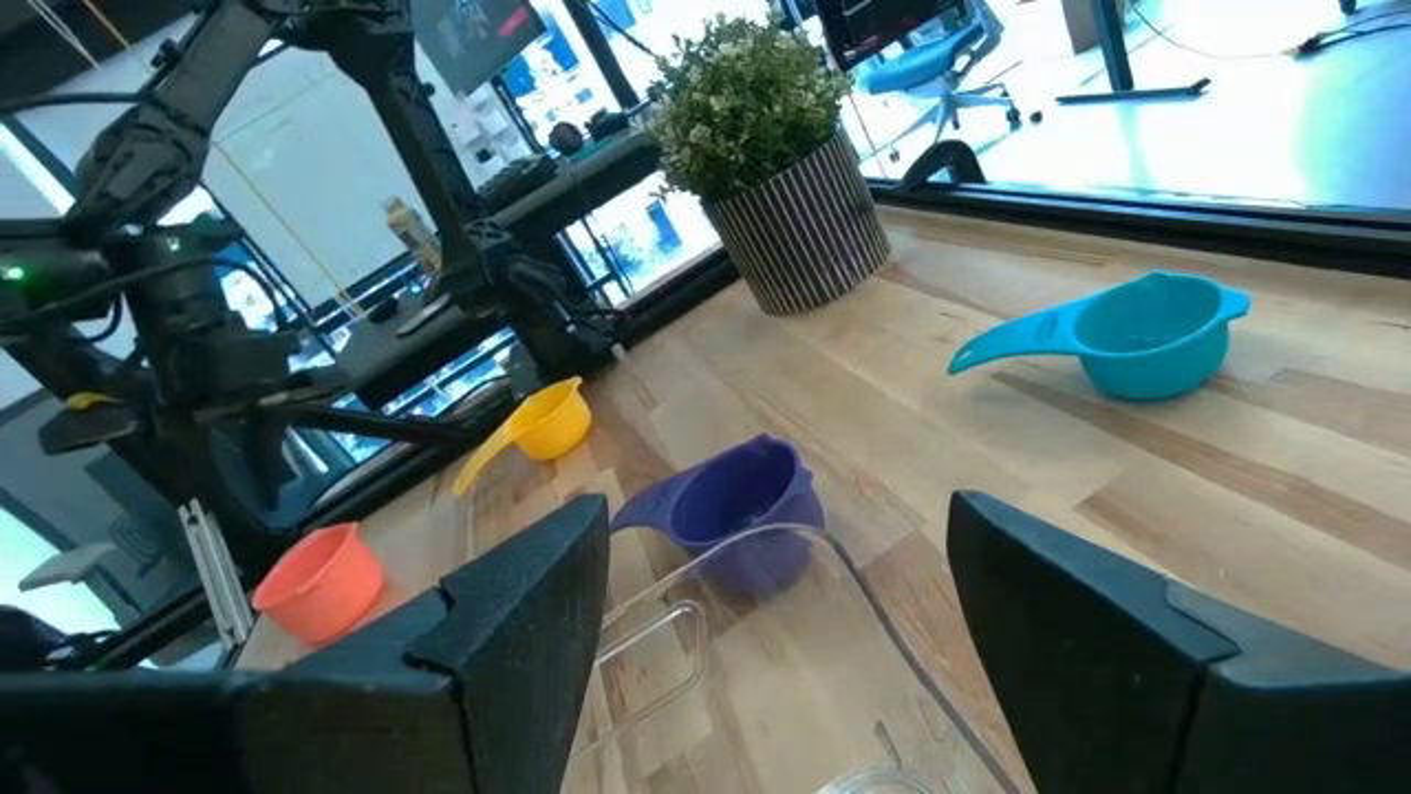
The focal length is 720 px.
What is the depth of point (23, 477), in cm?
164.4
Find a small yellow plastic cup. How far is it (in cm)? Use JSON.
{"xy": [545, 426], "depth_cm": 59.6}
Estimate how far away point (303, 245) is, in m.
2.69
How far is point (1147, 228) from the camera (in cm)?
44.3
